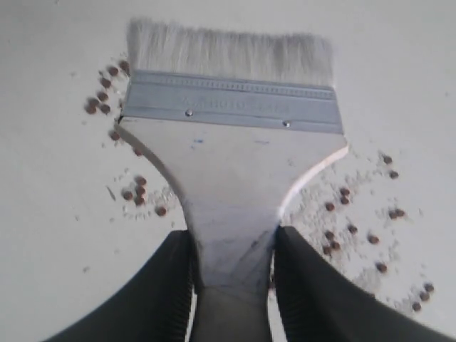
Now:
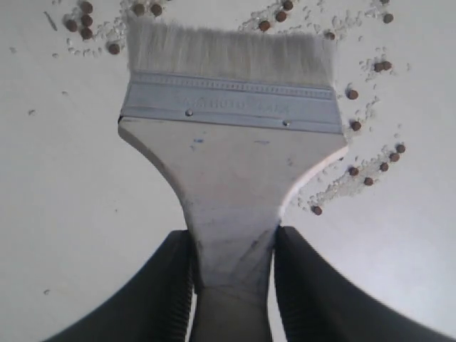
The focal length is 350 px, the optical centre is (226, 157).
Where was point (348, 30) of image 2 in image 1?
[362, 185]
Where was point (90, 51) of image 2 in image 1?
[143, 215]
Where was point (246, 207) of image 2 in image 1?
moved
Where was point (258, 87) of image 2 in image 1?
moved
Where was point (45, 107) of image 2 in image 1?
[99, 268]
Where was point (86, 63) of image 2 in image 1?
[138, 225]
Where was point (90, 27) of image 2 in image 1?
[144, 196]
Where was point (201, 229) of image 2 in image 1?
moved
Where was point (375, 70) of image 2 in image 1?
[392, 218]
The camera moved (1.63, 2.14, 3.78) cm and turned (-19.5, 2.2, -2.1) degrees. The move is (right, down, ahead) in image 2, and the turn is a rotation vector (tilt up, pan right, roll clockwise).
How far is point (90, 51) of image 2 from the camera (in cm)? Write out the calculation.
Match in image 1: (143, 215)
Lens distortion: small
With the camera's turn undone = (143, 215) rotated by (19.5, -2.2, 2.1) degrees = (128, 91)
Shift in y = 91 - 51 = 40 px
Pixels from centre = 91 - 157 = -66 px
Depth = (focal length · move down - pixels from centre · move ahead) / shift = (350 · 2.14 - (-66) · 3.78) / 40 = (749 - (-249.48)) / 40 = 998.48 / 40 = 25.0 cm
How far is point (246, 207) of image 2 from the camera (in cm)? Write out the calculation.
Match in image 1: it moved, so can't triangulate
Depth by eye ≈ 10.7 cm
